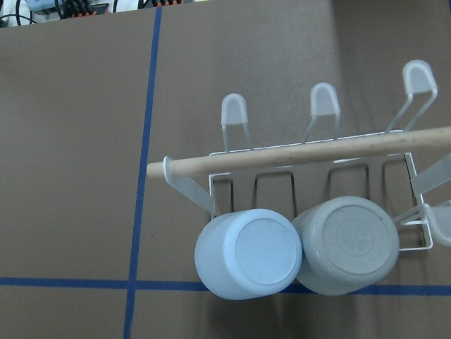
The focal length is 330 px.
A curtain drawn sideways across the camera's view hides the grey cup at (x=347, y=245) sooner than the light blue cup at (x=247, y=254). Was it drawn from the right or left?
right
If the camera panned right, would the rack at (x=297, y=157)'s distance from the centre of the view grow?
no
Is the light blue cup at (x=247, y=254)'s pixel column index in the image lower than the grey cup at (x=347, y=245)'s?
yes
